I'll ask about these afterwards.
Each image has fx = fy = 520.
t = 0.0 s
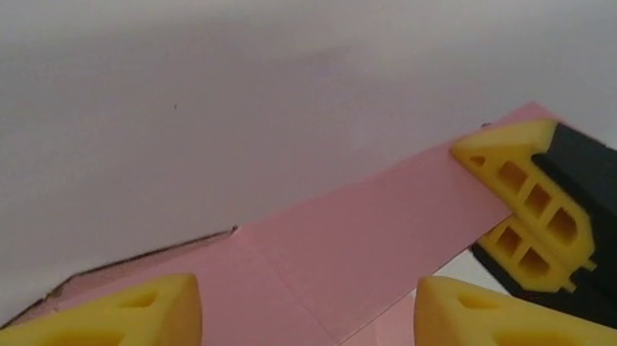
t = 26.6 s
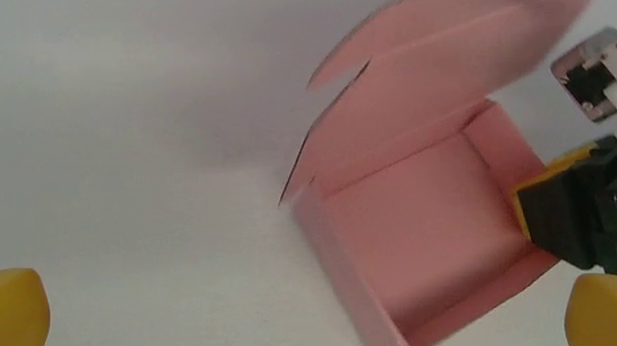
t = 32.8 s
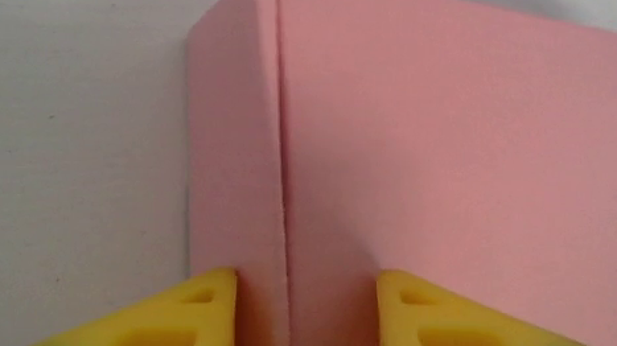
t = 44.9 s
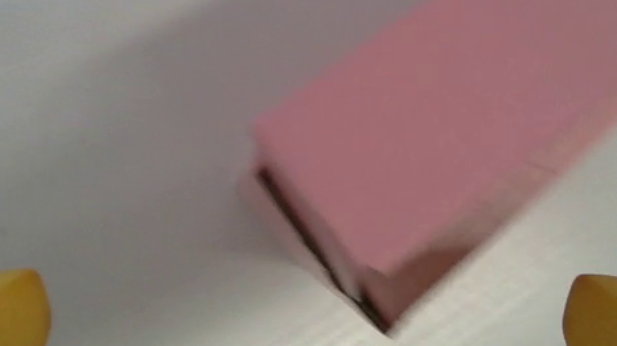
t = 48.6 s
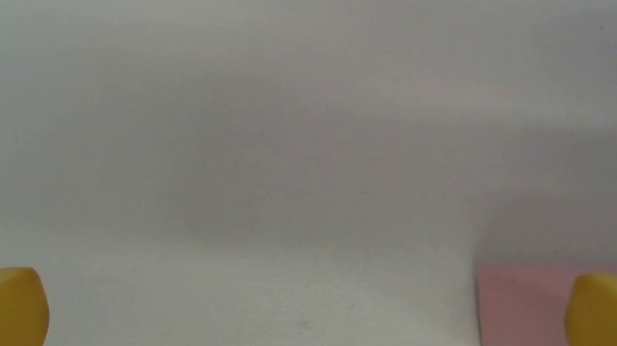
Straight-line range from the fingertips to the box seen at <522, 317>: 18 centimetres.
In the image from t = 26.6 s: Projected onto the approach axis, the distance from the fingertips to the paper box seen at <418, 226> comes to 20 centimetres.
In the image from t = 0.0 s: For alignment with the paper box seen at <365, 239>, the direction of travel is right.
